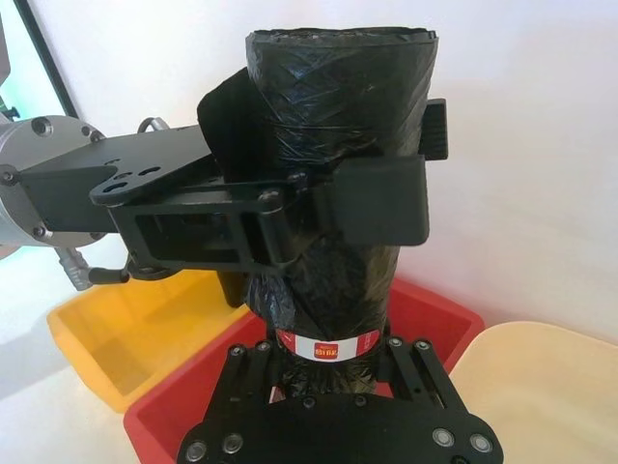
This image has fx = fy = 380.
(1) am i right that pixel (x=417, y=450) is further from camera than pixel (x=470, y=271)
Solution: No
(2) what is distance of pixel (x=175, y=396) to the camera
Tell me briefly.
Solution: The distance from the camera to pixel (x=175, y=396) is 306 mm.
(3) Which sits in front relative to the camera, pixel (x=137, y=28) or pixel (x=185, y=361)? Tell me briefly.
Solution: Between pixel (x=137, y=28) and pixel (x=185, y=361), the one closer to the camera is pixel (x=185, y=361).
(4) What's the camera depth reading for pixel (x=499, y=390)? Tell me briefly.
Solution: Relative to the camera, pixel (x=499, y=390) sits at a depth of 323 mm.
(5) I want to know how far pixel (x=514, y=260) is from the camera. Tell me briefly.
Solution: The distance from the camera to pixel (x=514, y=260) is 304 mm.
